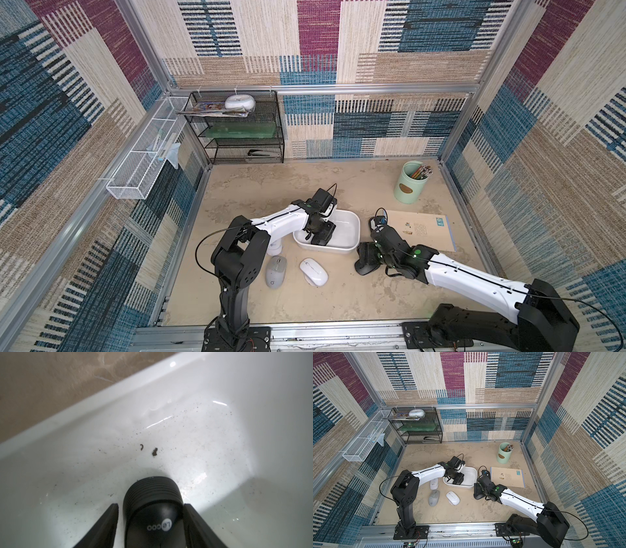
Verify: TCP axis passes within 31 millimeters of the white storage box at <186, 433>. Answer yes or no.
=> No
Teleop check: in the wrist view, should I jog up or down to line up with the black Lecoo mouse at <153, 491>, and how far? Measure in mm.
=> up: 18
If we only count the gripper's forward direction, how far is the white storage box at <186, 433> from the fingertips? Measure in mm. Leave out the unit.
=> 41
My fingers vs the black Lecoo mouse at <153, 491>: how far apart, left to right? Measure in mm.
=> right: 1
